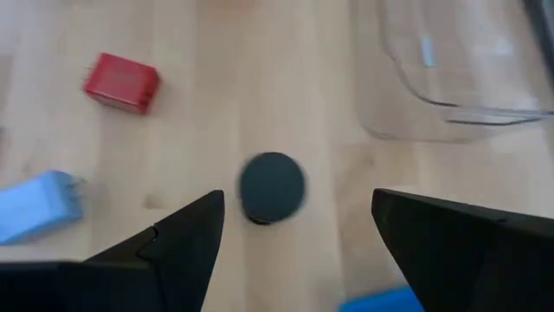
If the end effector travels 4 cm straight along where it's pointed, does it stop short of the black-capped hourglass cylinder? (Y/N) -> Y
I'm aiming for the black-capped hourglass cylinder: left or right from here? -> My answer: left.
